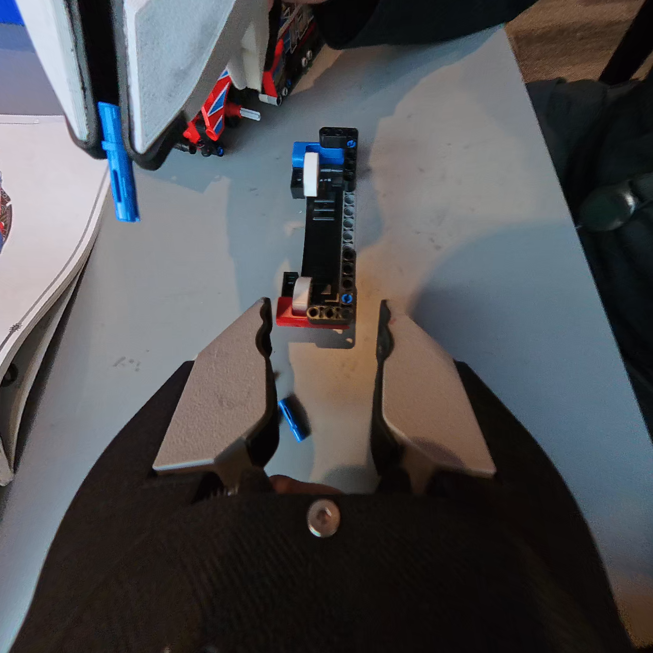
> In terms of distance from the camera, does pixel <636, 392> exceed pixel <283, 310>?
Yes
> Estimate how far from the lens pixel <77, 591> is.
4.4 cm
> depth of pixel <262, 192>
19.3 cm
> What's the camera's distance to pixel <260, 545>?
4.6 cm
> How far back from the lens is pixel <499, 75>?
20.2 cm
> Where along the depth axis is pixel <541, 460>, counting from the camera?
6.3 cm
